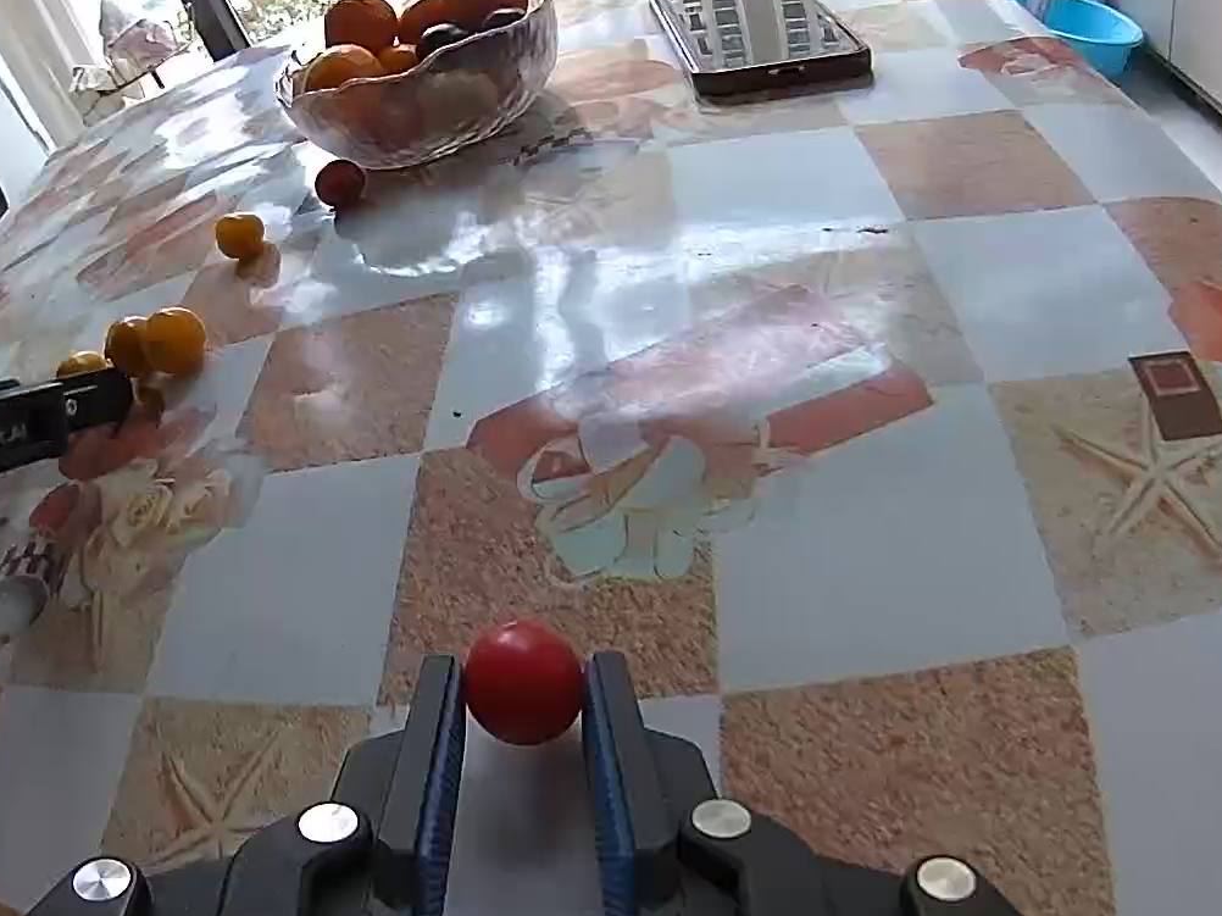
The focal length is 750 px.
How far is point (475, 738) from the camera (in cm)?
13.2
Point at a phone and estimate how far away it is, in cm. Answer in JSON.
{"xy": [757, 23], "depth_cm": 26.7}
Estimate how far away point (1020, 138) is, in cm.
18.6
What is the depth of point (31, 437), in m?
0.17
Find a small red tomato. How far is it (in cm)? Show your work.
Pixel: (523, 681)
Endpoints: (523, 620), (523, 745)
Size in pixels = 745 - 620 = 125 px
Actual size ~ 2.0 cm
Distance = focal length * actual size / size in pixels = 750 * 2.0 / 125 = 12.0 cm
